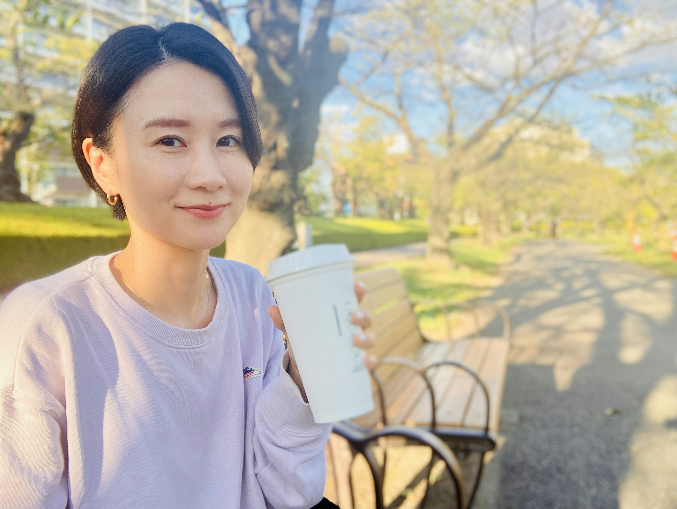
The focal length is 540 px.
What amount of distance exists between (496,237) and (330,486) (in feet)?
104

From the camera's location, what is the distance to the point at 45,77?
9953mm

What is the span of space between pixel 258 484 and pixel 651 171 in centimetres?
2441

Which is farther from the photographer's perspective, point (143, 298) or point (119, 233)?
point (119, 233)

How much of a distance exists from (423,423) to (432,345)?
1.96m

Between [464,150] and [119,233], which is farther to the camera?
[464,150]

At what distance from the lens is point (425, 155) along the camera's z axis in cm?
1460

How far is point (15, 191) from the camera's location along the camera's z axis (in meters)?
9.53

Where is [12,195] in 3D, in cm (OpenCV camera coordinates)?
(-574, -103, 945)

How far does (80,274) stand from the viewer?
39.1 inches

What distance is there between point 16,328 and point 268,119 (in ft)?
7.48

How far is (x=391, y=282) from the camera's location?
4293 millimetres

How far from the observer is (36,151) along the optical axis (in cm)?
1463

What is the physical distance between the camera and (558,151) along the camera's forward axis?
627 inches

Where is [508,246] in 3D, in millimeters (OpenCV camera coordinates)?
(9615, -478, 30312)

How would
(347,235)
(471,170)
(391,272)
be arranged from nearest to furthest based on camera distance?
(391,272) → (471,170) → (347,235)

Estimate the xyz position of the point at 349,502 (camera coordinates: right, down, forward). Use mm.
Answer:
(47, 1021, 2213)

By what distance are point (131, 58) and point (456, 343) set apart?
3997 mm

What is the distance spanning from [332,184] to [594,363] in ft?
62.6

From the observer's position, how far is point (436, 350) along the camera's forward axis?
4.32m

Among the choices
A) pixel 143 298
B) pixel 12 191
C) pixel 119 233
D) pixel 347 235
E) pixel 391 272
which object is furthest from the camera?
pixel 347 235

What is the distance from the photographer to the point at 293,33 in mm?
3029

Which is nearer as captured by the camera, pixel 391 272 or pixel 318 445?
pixel 318 445
